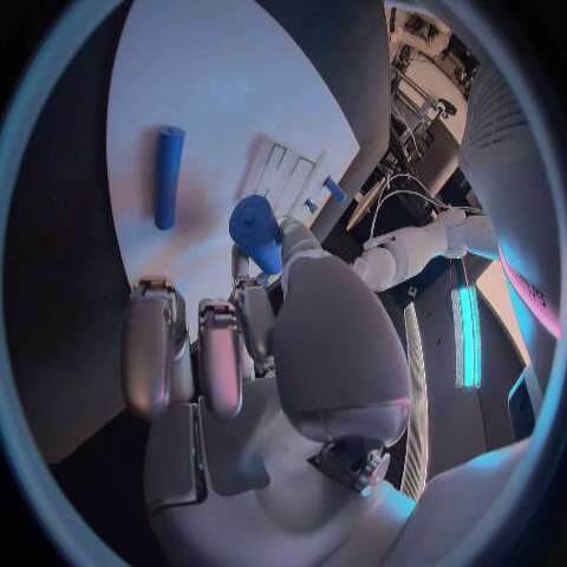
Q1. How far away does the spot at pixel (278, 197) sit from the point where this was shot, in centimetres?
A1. 17.2 centimetres

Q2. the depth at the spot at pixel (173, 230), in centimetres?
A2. 10.7 centimetres

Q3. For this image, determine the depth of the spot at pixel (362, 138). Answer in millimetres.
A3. 254 millimetres

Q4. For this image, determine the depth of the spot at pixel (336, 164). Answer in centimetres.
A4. 25.0 centimetres

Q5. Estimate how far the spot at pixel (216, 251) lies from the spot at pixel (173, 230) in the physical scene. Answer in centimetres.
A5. 6.4 centimetres

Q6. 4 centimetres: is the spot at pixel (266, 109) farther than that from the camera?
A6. Yep

